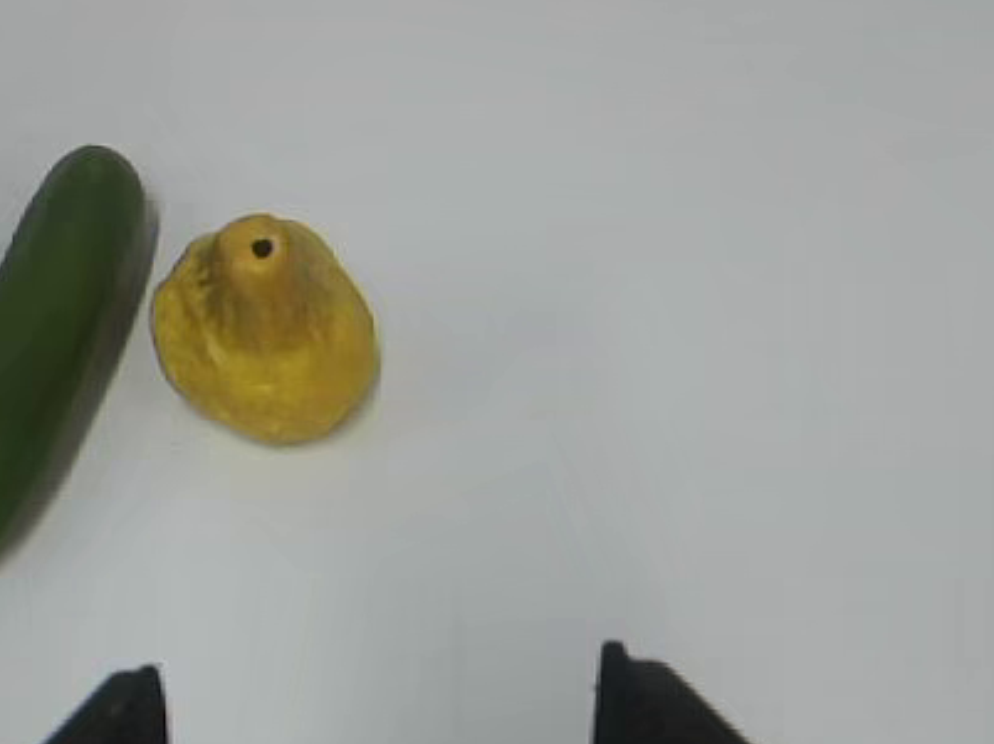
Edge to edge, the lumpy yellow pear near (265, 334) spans 65 mm.
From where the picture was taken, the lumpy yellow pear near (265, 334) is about 362 mm away.
